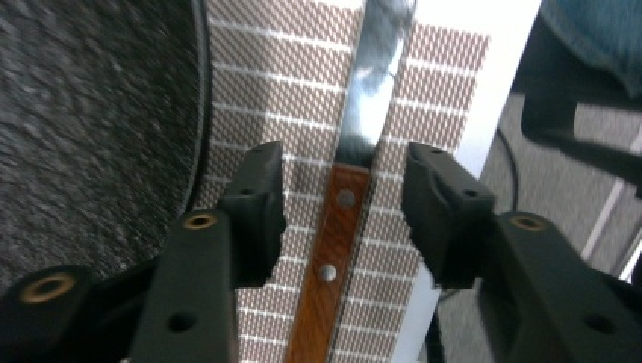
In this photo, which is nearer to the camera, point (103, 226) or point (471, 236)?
point (471, 236)

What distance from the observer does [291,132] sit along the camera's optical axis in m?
0.111

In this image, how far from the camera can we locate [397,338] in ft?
0.439

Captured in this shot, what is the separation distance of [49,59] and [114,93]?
2.2 centimetres

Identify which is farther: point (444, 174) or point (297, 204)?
point (297, 204)

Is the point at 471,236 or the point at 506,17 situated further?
the point at 506,17

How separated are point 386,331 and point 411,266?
0.031 meters

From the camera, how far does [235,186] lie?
0.078 meters

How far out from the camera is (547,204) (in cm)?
74.8

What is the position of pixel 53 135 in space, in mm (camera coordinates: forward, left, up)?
(103, 84, 15)

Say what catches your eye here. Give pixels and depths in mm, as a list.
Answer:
- mat [259,99]: 108 mm
- knife [341,227]: 120 mm

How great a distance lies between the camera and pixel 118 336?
0.203 ft

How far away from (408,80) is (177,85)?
7.0 centimetres

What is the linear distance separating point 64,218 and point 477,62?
5.65 inches

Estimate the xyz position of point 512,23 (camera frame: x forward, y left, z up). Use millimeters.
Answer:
(101, -59, 49)

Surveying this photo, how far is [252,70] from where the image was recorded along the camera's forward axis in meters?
0.106

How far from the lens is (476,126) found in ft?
0.363

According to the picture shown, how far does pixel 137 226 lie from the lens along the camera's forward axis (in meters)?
0.104
